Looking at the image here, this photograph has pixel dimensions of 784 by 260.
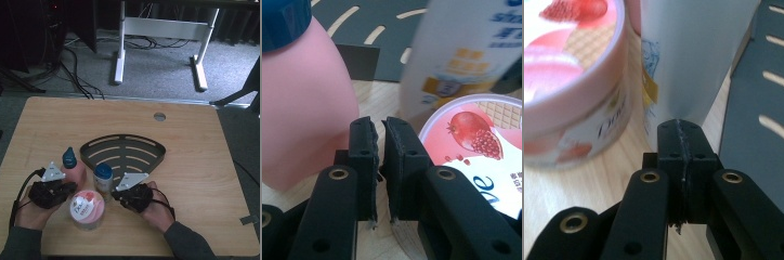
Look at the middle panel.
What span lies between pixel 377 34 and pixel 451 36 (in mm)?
144

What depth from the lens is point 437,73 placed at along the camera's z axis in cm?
13.8

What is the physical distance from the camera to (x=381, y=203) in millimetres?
171

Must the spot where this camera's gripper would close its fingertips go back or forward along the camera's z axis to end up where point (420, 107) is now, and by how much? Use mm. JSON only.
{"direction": "forward", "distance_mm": 50}

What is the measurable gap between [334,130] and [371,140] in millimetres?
25

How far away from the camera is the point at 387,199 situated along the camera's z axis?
0.173 meters

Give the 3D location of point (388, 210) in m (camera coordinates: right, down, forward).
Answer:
(-0.003, 0.058, 0.169)

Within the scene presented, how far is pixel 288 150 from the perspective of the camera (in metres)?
0.107

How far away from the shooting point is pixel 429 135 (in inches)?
4.80

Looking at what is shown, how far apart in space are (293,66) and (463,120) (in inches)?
3.50

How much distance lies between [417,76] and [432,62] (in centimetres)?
1.5

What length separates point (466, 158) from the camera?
4.72 inches

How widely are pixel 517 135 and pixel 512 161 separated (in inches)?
0.61

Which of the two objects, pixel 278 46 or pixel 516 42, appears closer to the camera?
pixel 278 46

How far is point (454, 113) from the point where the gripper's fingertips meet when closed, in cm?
4.7

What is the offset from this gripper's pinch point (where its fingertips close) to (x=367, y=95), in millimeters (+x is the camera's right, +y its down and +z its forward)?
(-14, -38, 96)

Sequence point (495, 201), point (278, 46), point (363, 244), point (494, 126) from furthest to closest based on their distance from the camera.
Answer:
point (363, 244) > point (494, 126) > point (495, 201) > point (278, 46)

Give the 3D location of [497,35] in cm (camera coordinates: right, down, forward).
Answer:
(4.7, -4.3, 11.4)

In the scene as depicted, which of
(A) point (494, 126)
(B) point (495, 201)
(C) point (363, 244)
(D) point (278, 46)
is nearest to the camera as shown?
(D) point (278, 46)

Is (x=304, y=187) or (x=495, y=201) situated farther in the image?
(x=304, y=187)

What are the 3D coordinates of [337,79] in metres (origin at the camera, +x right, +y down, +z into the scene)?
(-0.024, -0.022, 0.102)

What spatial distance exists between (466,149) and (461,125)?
0.013 metres

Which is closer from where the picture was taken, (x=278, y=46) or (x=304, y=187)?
(x=278, y=46)

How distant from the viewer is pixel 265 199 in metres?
0.154

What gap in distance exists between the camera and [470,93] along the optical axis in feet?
0.485

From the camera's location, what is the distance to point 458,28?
4.55 inches

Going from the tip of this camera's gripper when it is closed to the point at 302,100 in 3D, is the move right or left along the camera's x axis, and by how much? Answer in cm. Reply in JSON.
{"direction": "left", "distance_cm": 2.9}
